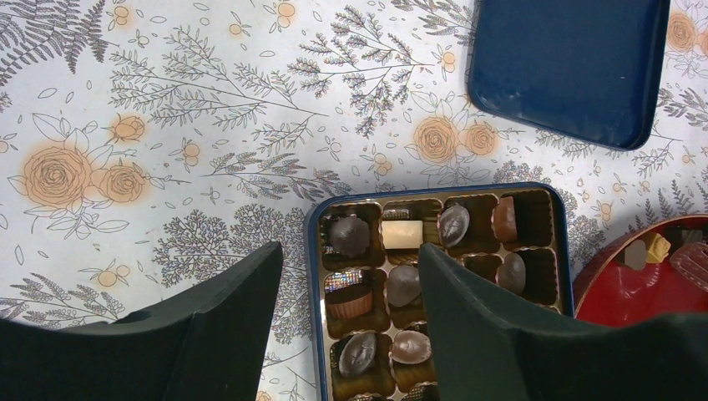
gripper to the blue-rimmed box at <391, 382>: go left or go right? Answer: It's right for the blue-rimmed box at <391, 382>.
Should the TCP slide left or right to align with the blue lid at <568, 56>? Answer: Right, no doubt.
